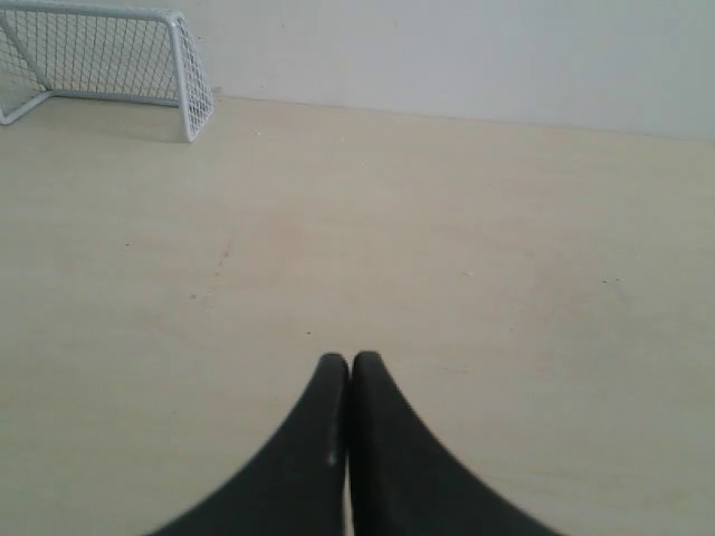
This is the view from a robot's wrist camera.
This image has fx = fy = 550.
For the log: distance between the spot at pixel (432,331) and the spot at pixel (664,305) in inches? roughly 7.1 inches
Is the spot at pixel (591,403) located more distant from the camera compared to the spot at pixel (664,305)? no
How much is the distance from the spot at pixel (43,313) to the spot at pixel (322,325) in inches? roughly 7.3 inches
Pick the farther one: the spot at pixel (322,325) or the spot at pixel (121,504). the spot at pixel (322,325)
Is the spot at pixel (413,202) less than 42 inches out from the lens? yes
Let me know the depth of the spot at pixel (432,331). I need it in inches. roughly 14.9 inches
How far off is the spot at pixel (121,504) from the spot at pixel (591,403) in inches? roughly 10.5 inches
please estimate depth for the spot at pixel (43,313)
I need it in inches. roughly 14.6 inches
